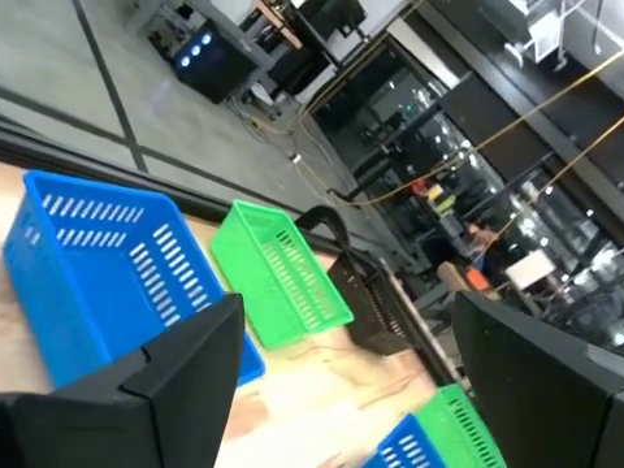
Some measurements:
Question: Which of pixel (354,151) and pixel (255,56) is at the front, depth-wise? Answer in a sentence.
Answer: Weighing pixel (354,151) against pixel (255,56) for camera distance, the nearer is pixel (255,56).

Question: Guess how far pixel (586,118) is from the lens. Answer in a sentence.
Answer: The camera is separated from pixel (586,118) by 4.2 meters.

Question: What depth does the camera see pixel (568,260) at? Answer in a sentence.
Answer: In camera coordinates, pixel (568,260) has a depth of 4.2 meters.

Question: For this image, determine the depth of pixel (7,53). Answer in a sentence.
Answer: From where the picture was taken, pixel (7,53) is about 1.9 meters away.

